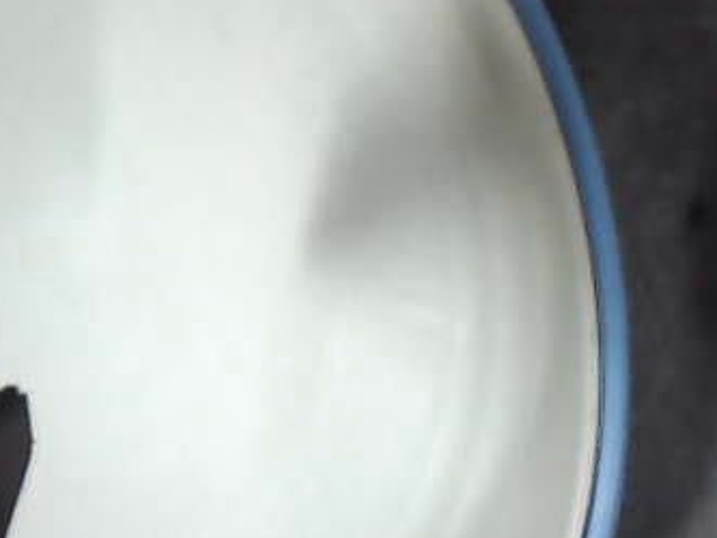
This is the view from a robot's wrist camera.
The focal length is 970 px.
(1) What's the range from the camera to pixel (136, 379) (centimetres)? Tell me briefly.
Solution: Measured from the camera, pixel (136, 379) is 18.0 cm away.
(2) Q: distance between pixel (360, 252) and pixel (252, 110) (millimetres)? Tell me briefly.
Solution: A straight line from pixel (360, 252) to pixel (252, 110) would be 30 mm long.
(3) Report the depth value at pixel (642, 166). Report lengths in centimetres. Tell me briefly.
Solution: Looking through the camera, pixel (642, 166) is about 13.7 cm away.
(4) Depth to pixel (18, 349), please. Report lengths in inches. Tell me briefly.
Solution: Measured from the camera, pixel (18, 349) is 7.5 in away.
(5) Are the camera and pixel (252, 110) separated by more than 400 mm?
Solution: no
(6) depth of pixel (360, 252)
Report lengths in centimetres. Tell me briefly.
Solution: The range from the camera to pixel (360, 252) is 15.3 cm.
